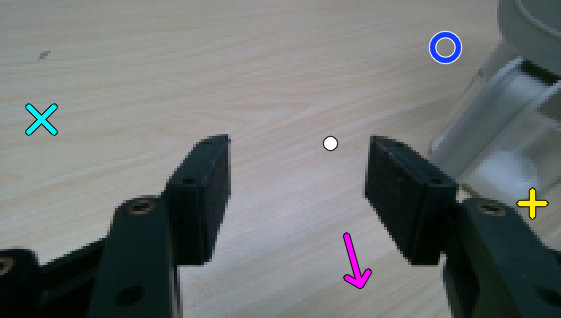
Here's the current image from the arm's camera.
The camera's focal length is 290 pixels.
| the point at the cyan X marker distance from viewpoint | 0.200 meters |
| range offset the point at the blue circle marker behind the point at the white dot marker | 0.142 meters |
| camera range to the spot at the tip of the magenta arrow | 0.148 meters |
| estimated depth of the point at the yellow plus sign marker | 0.196 meters |
